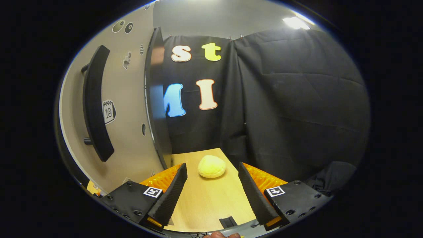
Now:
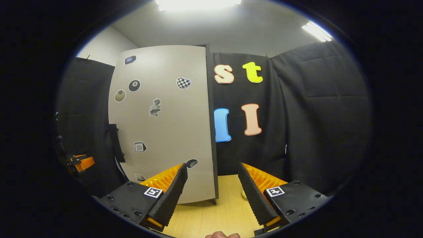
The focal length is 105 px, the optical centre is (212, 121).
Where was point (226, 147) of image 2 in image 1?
[180, 121]
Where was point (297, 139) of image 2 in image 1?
[256, 114]
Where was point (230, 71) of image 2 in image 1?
[188, 51]
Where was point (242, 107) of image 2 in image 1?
[197, 82]
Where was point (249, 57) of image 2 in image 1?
[211, 39]
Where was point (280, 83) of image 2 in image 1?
[239, 61]
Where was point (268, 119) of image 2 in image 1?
[225, 94]
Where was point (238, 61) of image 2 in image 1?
[198, 42]
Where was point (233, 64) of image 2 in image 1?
[192, 45]
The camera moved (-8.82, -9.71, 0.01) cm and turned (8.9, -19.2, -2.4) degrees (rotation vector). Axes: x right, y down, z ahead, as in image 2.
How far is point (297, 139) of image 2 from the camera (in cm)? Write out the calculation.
In image 1: (256, 114)
Lens distortion: too large to triangulate
Estimated depth ≈ 61.1 cm
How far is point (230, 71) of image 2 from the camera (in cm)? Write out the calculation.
In image 1: (188, 51)
Lens distortion: too large to triangulate
Estimated depth ≈ 88.8 cm
